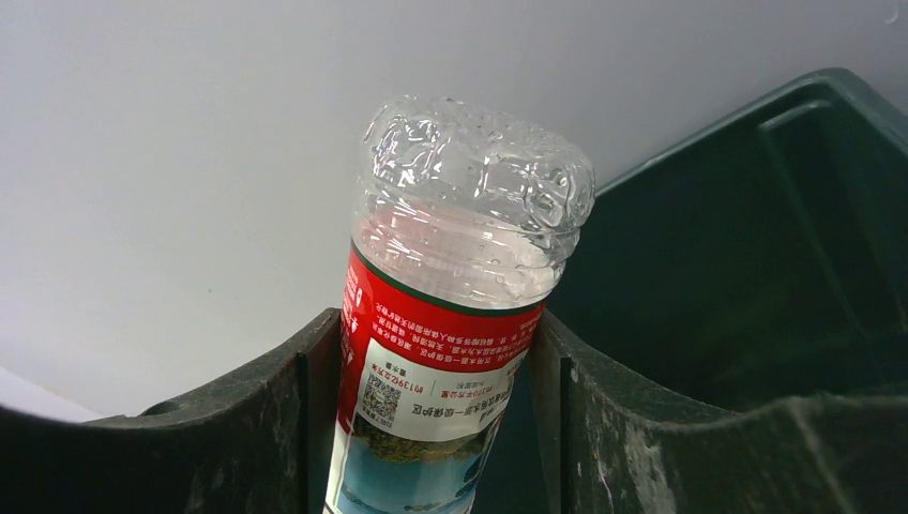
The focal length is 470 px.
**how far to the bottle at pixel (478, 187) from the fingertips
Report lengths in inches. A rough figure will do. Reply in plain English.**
roughly 2 in

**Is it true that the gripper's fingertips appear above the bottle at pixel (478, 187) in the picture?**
no

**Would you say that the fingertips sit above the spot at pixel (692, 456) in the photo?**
yes

